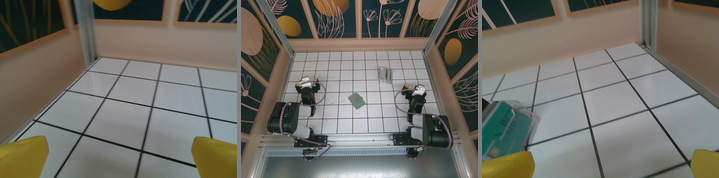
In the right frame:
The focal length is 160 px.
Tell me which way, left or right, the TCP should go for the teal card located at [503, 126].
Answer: Pretty sure it's left.
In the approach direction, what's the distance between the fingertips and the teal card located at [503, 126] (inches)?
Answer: 4.4 inches ahead.
